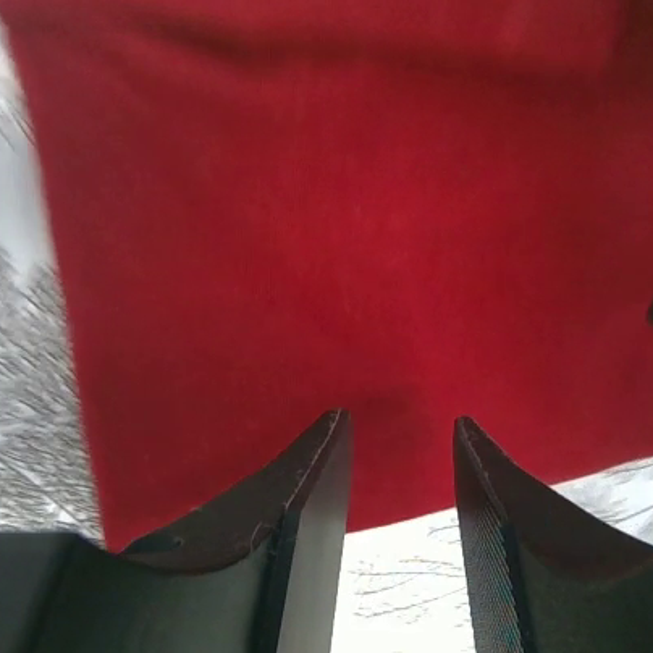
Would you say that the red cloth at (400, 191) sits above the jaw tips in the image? Yes.
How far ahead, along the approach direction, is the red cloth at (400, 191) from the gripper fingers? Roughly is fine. ~6 cm.
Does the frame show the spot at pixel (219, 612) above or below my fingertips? Below.
